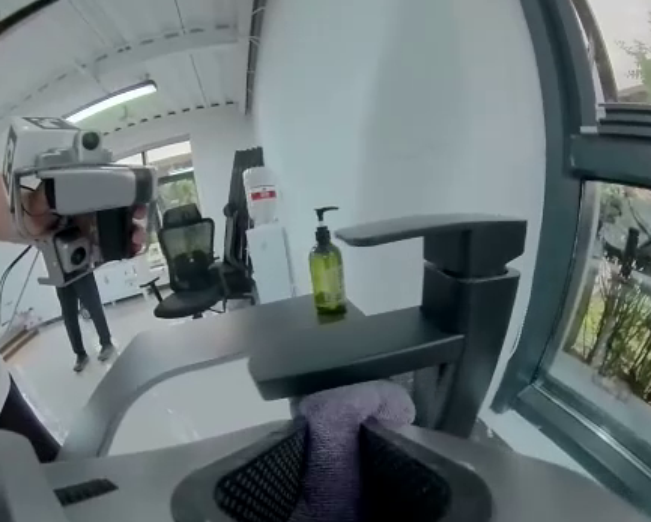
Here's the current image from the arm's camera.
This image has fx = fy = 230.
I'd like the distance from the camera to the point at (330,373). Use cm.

10.3 cm.

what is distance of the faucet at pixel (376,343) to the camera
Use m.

0.105 m.

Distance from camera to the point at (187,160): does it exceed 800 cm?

No.

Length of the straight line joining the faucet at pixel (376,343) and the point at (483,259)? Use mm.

68 mm.

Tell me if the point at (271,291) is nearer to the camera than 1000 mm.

No.

